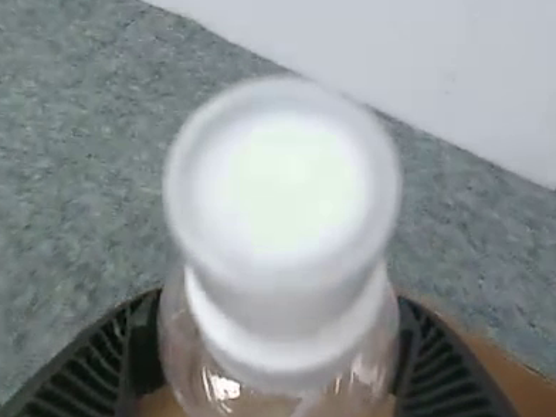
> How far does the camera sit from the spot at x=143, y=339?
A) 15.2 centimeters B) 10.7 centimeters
B
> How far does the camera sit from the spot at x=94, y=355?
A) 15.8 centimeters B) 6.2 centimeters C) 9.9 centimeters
C
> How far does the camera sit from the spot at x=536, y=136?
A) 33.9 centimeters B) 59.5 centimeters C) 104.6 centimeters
A
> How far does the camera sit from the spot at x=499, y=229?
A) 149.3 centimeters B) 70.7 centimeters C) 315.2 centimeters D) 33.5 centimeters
D
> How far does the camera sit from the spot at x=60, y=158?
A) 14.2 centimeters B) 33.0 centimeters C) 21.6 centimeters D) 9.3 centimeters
B
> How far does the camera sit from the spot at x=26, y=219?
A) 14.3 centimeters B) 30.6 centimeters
B
